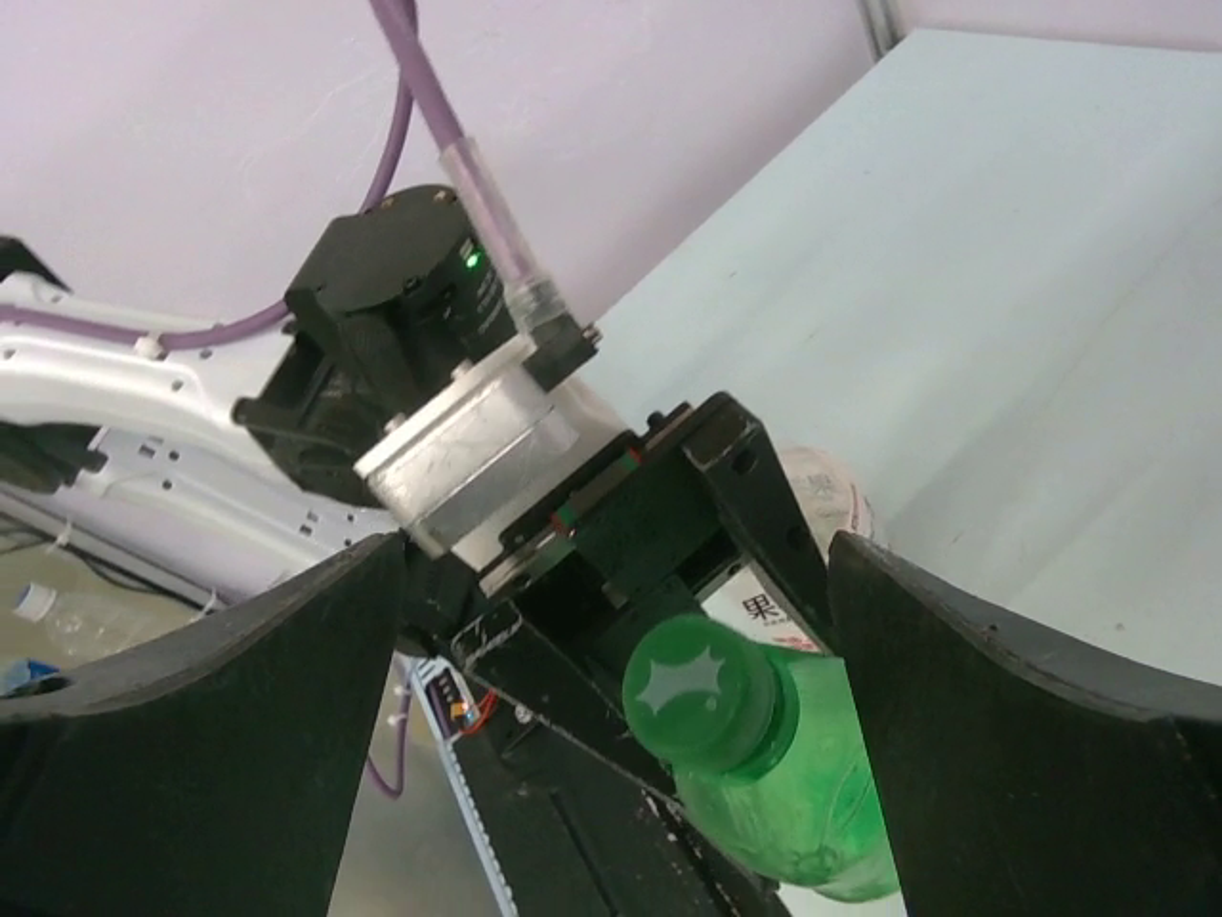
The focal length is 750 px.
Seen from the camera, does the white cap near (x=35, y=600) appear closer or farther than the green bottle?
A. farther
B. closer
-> A. farther
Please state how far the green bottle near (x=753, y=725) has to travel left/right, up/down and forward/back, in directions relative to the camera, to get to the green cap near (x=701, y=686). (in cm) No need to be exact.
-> 1 centimetre to the left, then 1 centimetre up, then 0 centimetres forward
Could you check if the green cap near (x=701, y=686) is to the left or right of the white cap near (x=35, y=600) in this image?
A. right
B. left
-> A. right
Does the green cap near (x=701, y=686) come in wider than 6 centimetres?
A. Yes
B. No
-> B. No
